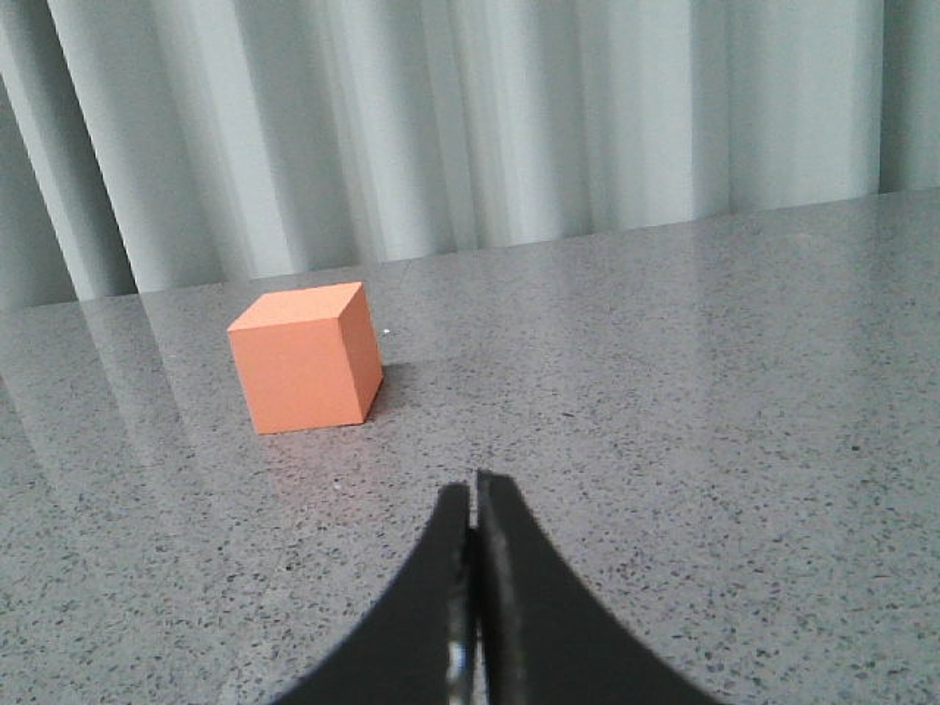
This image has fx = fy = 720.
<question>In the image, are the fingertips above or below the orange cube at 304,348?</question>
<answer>In the image, the fingertips are below the orange cube at 304,348.</answer>
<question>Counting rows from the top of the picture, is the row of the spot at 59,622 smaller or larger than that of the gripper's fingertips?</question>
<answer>The row number is larger for the spot at 59,622.</answer>
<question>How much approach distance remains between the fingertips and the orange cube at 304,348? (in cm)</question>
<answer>Looks like 25 centimetres.</answer>
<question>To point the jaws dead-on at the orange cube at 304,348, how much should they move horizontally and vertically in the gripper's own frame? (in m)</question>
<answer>The sideways and vertical offset from the gripper's axis to the orange cube at 304,348 is 0.09 metres to the left and 0.07 metres down.</answer>
